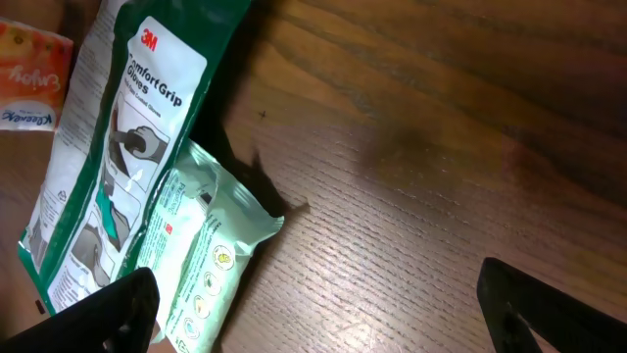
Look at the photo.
| depth of the wipes pack at [212, 256] (centimetres) | 16 |
| the spot at [265, 126] depth value (centimetres) | 17 |
| the wipes pack at [212, 256] distance from the spot at [265, 126] (centimetres) | 7 |
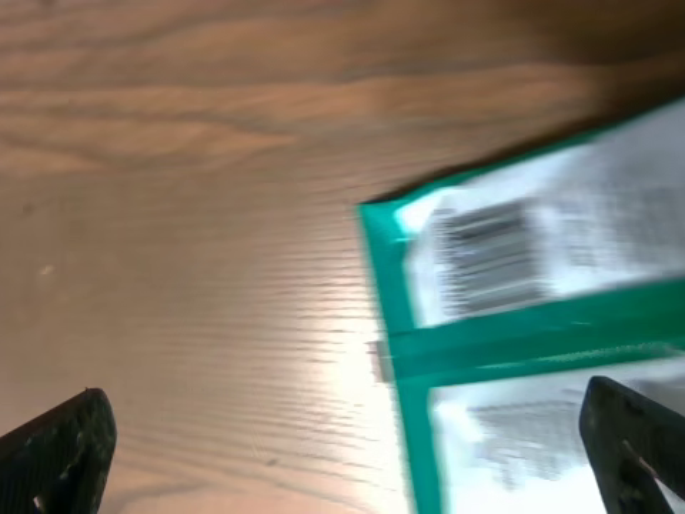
| depth of the spot at [217, 147] (centimetres) | 20 |
| the spot at [6, 162] depth value (centimetres) | 24 |
| the spot at [521, 324] distance from the spot at [217, 147] (centimetres) | 14 |
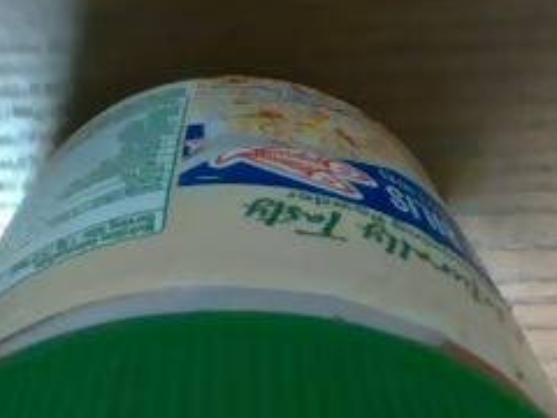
| depth of the spot at [518, 293] (centimetres) | 12 |
| the spot at [384, 170] depth value (centimetres) | 9 |
| the spot at [518, 293] distance from the spot at [73, 249] (centimetres) | 8 |
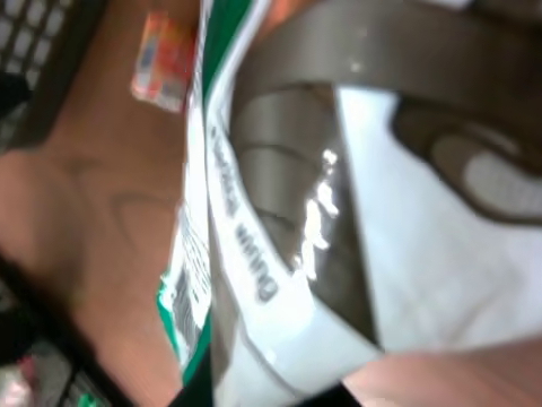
| depth of the spot at [3, 187] (centimetres) | 50 |
| the spot at [360, 389] depth value (centimetres) | 28 |
| the spot at [72, 195] distance from the spot at [132, 111] (centimetres) | 13 |
